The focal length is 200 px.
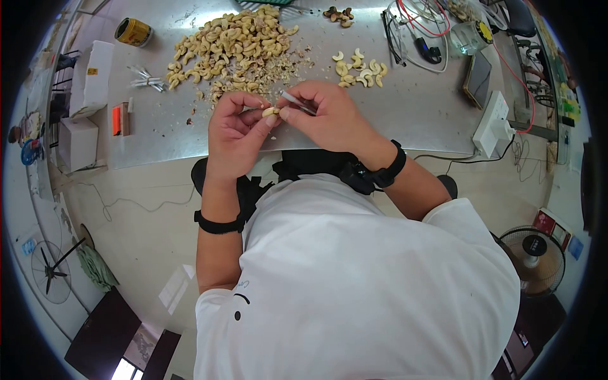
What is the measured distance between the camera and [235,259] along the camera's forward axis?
0.306m

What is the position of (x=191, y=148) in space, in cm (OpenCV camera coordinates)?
(-22.4, -8.2, 35.0)

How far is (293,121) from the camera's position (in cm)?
24.5

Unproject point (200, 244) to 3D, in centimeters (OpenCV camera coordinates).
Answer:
(-17.8, 10.1, 30.2)

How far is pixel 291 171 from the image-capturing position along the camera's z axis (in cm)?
44.9

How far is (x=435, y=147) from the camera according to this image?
1.117ft

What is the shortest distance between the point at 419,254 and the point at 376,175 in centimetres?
14.0

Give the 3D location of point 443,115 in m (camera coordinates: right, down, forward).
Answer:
(0.309, -0.158, 0.316)

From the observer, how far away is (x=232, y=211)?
1.012ft

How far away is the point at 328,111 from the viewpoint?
221 mm

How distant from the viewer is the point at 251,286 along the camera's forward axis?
0.216m

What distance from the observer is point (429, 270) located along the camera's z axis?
153mm

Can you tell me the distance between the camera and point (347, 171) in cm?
31.8

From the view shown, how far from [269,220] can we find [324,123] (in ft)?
0.571

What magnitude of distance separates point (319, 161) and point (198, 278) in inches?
14.34
